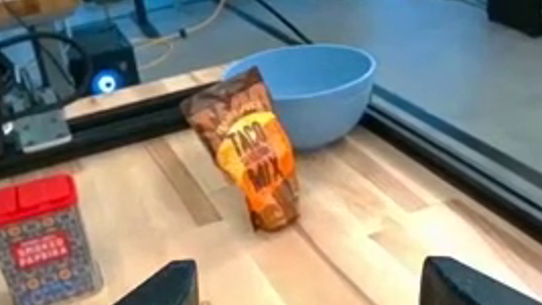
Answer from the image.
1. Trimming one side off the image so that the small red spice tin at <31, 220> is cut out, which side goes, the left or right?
left
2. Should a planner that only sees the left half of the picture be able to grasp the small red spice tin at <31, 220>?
yes
